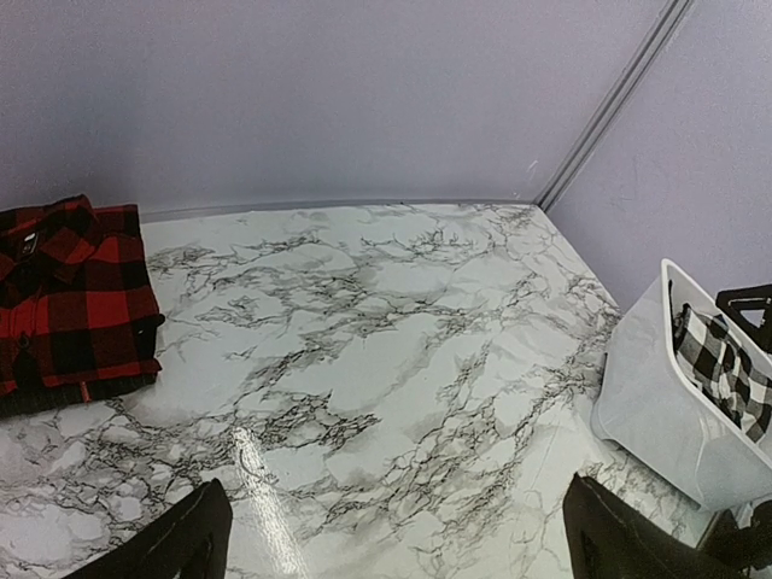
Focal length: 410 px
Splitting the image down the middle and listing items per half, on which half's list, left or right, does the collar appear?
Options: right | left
left
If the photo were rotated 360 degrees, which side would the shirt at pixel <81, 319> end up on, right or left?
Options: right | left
left
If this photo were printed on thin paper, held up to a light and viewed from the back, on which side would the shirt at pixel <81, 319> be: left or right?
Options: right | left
right
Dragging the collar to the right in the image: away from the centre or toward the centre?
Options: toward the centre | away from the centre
toward the centre
